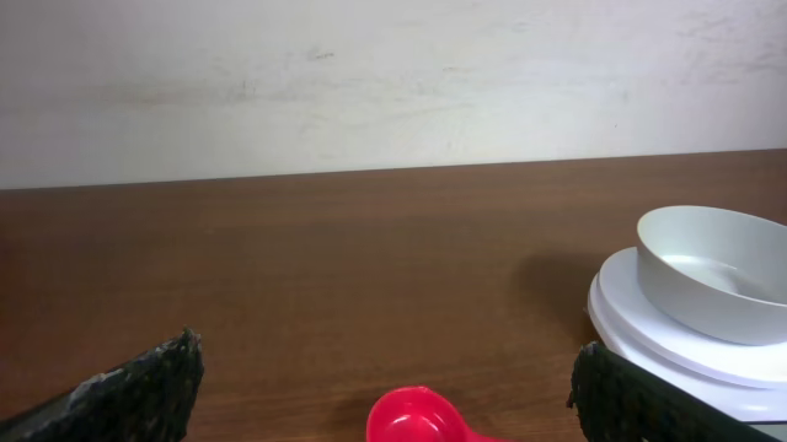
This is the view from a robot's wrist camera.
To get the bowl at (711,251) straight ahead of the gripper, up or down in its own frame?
down
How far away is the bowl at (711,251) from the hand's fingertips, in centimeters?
34.7 cm
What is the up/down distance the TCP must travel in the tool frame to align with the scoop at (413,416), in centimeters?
13.7 cm down
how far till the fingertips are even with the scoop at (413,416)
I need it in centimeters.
9.1 cm
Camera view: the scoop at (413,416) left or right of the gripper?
right
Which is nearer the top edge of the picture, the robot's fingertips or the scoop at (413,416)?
the robot's fingertips
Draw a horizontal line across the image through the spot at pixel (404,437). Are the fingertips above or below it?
above
